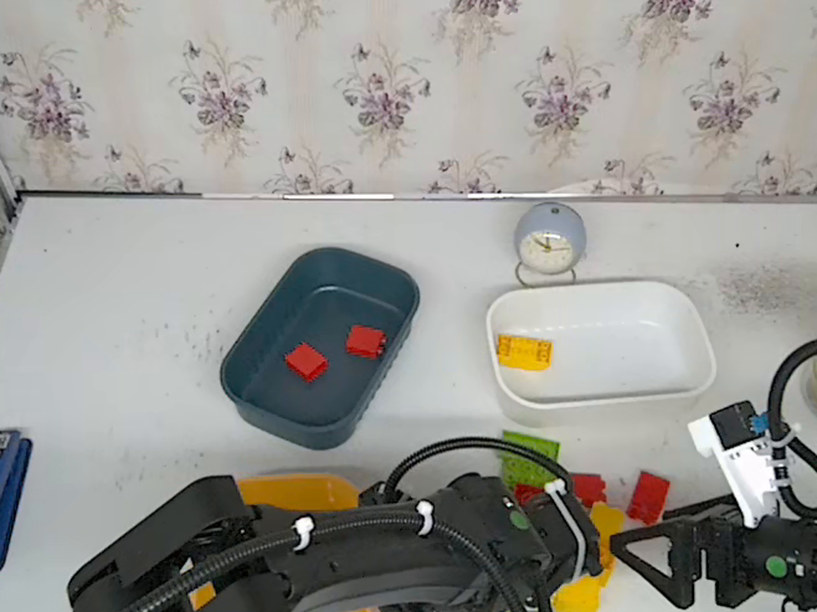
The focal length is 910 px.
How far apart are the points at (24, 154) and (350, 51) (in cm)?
46.7
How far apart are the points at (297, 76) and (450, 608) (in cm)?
72.7
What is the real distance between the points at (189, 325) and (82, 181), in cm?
30.7
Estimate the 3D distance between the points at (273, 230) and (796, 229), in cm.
71.1
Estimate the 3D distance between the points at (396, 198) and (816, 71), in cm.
57.0
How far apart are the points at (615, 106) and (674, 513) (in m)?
0.60
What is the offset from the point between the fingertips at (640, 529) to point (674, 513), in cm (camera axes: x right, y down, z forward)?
3.8, -0.7, 2.8
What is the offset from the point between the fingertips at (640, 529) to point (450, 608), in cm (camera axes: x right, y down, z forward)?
-16.5, 4.0, -7.9
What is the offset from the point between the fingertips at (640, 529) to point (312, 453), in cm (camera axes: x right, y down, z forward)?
-30.1, -2.6, 21.6
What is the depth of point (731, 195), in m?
1.29
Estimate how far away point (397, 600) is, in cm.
57.3
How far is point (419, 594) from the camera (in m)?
0.58
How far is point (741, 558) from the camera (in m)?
0.68
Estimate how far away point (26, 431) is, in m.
0.99
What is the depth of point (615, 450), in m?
0.98
